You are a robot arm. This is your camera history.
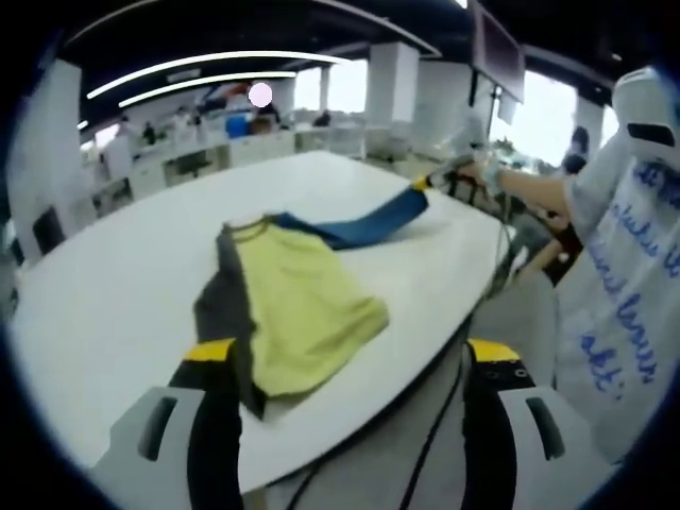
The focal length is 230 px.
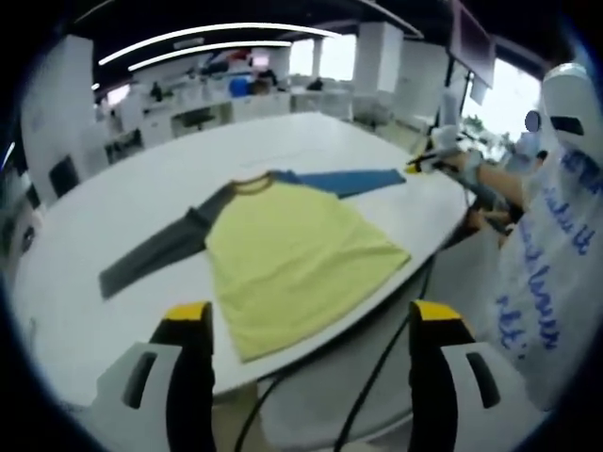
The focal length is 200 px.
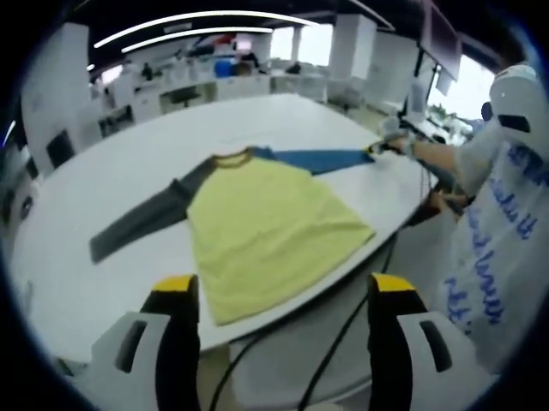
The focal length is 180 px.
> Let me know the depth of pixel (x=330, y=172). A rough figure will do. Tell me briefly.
Depth: 21 inches.
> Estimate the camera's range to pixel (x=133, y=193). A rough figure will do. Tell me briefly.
Approximately 16 inches.
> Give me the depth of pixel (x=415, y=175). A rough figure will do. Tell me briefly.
It's about 23 inches away.
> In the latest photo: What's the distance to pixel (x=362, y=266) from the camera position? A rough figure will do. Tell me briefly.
13 inches or so.
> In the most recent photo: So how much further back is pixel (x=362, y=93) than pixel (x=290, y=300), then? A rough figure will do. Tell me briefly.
98 inches more distance.
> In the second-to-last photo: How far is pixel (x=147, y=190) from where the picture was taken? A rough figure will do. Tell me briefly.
It's about 20 inches away.
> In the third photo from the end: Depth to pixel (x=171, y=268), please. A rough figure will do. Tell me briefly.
Roughly 16 inches from the viewpoint.
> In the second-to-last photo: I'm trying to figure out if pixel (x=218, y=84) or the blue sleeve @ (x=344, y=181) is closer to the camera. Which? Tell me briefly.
The blue sleeve @ (x=344, y=181), by the look of it.
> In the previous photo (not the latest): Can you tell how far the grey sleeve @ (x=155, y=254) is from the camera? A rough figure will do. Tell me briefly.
Roughly 13 inches from the viewpoint.
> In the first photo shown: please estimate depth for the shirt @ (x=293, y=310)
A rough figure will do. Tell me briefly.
The camera is 14 inches from the shirt @ (x=293, y=310).
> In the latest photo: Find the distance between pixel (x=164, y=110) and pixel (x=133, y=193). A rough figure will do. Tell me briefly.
Around 91 inches, point to point.
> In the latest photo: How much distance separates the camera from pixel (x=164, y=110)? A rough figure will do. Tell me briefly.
Close to 76 inches.
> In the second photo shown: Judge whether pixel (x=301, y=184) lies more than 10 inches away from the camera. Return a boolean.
true
